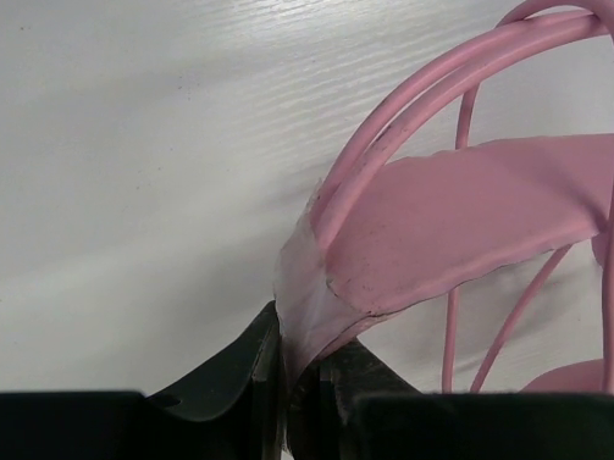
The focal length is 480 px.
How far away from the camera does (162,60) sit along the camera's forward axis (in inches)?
8.45

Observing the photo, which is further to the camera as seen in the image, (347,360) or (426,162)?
(426,162)

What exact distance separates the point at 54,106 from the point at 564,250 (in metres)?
0.268

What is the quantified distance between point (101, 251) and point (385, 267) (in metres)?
0.168

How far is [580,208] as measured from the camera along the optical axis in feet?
0.349

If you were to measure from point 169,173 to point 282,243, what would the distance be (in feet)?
0.206

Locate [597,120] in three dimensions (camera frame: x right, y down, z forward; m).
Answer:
(0.157, -0.059, 0.255)

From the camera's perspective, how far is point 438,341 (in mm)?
266

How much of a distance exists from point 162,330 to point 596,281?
0.248 m

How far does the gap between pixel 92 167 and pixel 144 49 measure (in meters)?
0.057

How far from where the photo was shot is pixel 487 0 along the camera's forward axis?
0.763 ft

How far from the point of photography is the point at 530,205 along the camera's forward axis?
0.356 ft

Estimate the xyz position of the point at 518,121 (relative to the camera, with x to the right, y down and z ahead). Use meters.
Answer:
(0.110, -0.056, 0.247)

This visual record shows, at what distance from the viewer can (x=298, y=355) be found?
103 mm

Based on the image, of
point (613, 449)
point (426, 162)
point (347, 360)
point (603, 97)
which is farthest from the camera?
point (603, 97)

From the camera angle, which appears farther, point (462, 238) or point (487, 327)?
point (487, 327)

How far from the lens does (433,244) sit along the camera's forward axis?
10.4cm

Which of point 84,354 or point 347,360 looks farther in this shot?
point 84,354

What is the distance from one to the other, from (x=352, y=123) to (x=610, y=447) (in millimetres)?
214

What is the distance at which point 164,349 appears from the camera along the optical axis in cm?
24.1

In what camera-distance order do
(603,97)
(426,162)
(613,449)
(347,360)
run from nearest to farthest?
(613,449)
(347,360)
(426,162)
(603,97)

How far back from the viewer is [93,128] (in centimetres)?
21.5

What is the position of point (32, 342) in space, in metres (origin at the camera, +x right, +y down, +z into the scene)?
(-0.132, 0.054, 0.229)
